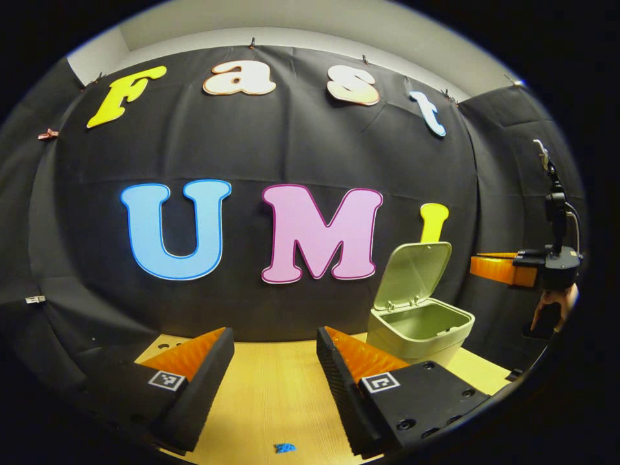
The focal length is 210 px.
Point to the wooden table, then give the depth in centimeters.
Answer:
[274,394], 36.3 centimeters

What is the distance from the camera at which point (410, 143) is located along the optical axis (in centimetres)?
52.1

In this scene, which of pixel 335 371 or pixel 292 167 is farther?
pixel 292 167

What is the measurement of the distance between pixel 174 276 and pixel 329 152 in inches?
21.22

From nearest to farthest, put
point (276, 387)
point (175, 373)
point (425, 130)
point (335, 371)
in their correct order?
point (175, 373)
point (335, 371)
point (276, 387)
point (425, 130)

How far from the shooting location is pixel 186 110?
377 millimetres

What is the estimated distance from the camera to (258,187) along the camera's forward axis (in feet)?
1.518

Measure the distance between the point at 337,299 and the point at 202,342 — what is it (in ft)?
1.813

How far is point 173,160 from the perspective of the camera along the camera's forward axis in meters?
0.392

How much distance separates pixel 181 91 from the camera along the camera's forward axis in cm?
36.1

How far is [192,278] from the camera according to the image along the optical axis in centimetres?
46.6

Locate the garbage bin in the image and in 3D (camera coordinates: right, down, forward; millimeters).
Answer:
[422, 326], at (332, 292, 471)

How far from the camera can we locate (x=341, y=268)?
1.869 feet

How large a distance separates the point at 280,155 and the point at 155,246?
1.331 ft

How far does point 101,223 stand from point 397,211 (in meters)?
0.850

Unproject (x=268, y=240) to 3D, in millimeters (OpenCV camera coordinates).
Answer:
(-103, 23, 506)

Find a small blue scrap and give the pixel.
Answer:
(285, 447)

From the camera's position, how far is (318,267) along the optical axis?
55.0cm

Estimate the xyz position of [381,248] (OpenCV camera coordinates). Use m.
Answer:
(0.210, 0.053, 0.580)

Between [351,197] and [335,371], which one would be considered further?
[351,197]
